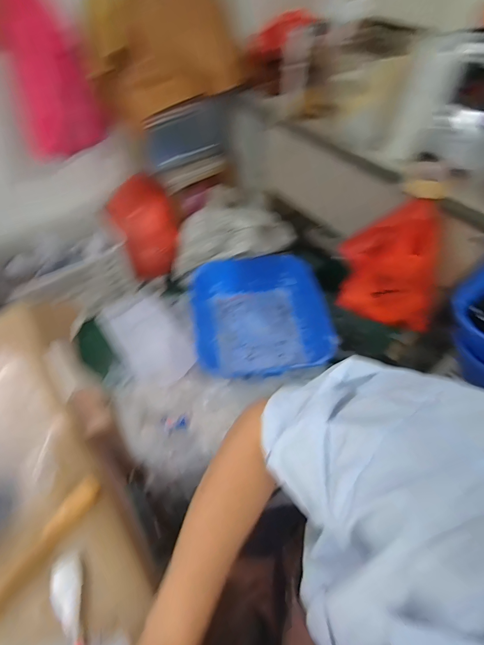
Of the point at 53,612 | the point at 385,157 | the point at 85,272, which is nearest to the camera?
the point at 53,612

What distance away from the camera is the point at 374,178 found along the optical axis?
0.927m

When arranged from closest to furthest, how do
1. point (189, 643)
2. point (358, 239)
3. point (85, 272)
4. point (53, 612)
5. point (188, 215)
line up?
point (189, 643)
point (53, 612)
point (358, 239)
point (85, 272)
point (188, 215)

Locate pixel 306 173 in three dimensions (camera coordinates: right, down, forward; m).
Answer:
(0.232, -0.537, 1.157)

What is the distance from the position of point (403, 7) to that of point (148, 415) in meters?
1.464

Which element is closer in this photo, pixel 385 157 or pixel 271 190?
pixel 385 157

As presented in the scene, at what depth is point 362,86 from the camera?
802 mm

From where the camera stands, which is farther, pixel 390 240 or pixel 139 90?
pixel 139 90

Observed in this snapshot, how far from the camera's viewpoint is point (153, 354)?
127.1cm

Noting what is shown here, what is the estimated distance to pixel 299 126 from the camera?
3.409 feet

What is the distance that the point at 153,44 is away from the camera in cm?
100.0

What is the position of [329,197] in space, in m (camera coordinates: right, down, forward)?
(0.313, -0.446, 1.144)

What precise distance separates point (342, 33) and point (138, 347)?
1321mm

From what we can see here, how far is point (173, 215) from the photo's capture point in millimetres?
1423

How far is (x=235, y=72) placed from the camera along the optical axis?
1.018 m

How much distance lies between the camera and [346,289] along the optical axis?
3.522 feet

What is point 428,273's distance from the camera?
86.7 cm

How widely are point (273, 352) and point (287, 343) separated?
72 mm

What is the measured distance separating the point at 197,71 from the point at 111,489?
1.183 meters

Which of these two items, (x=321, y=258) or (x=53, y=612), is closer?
(x=53, y=612)

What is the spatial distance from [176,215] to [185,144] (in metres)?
0.306

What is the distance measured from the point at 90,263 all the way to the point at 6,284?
311 mm

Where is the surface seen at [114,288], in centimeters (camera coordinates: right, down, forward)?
(-56.3, -15.0, 141.2)
